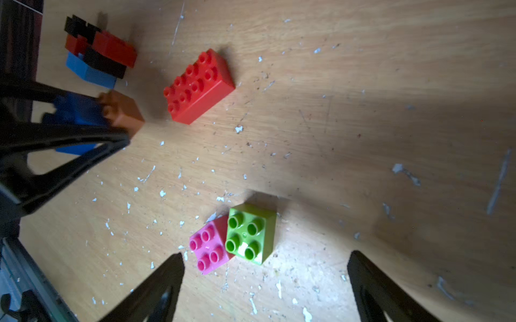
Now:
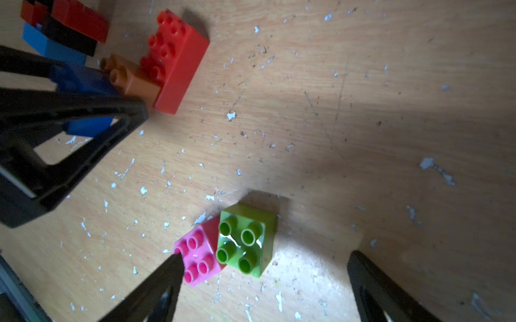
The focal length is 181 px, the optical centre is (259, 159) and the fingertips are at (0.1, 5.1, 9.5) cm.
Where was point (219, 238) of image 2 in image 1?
[227, 231]
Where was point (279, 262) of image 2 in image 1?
[279, 254]
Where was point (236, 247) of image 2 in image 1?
[242, 238]
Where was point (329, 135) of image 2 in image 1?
[319, 145]
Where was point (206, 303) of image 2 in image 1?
[215, 292]
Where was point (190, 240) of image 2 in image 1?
[203, 233]
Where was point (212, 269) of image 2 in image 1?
[221, 258]
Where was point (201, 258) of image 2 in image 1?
[212, 249]
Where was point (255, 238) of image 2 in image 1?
[257, 230]
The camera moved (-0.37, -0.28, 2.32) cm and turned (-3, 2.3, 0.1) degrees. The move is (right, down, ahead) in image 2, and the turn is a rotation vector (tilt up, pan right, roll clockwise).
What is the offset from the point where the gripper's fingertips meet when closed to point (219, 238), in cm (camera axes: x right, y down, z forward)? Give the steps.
In image 1: (227, 231)
Lens distortion: small
With the camera's turn undone = (227, 231) rotated by (3, -2.3, -0.1) degrees = (220, 221)
Shift in y = 221 - 238 = -17 px
Pixels from centre = 221 - 159 = 62 px
Depth = (focal length * move down - pixels from centre * move ahead) / shift = (181 * (-0.28) - 62 * 2.32) / (-17) = (-50.68 - 143.84) / (-17) = -194.52 / (-17) = 11.4 cm
Right of the camera: about -2.6 cm
Down from the camera: about 4.7 cm
Offset = (right, down, depth) - fingertips = (-2.6, 4.7, 11.4) - (0.1, 5.1, 9.5) = (-2.7, -0.4, 1.9) cm
Is that point where the fingertips would close? no
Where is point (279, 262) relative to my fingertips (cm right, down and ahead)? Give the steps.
In image 1: (279, 254)
Lens distortion: small
With the camera's turn undone = (279, 254) rotated by (3, -2.3, -0.1) degrees = (271, 242)
Shift in y = 242 - 262 = -20 px
Pixels from centre = 242 - 159 = 83 px
Depth = (focal length * move down - pixels from centre * move ahead) / shift = (181 * (-0.28) - 83 * 2.32) / (-20) = (-50.68 - 192.56) / (-20) = -243.24 / (-20) = 12.2 cm
Right of the camera: about 1.3 cm
Down from the camera: about 6.5 cm
Offset = (right, down, depth) - fingertips = (1.3, 6.5, 12.2) - (0.1, 5.1, 9.5) = (1.2, 1.4, 2.7) cm
Is that point where the fingertips would close? no
